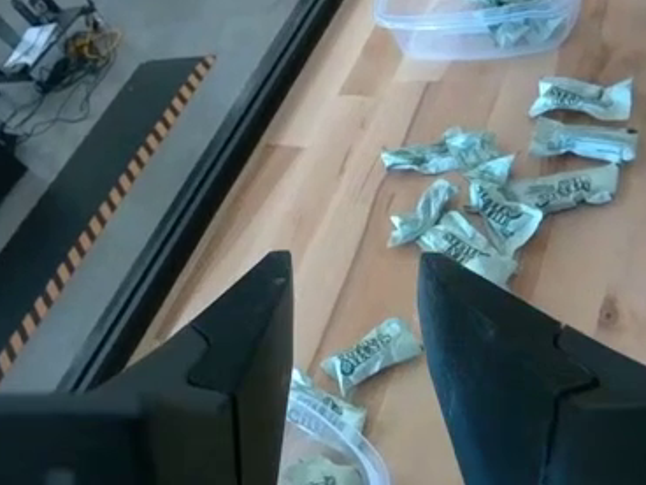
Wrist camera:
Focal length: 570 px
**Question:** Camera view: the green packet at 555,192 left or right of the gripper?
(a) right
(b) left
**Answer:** a

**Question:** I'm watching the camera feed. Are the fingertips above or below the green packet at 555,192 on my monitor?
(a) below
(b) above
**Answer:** a

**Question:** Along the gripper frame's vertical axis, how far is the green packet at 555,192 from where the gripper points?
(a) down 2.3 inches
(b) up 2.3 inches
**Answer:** a

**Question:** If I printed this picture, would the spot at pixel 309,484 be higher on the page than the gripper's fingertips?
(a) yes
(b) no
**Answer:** b

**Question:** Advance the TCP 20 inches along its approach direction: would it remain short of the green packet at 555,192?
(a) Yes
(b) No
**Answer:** b

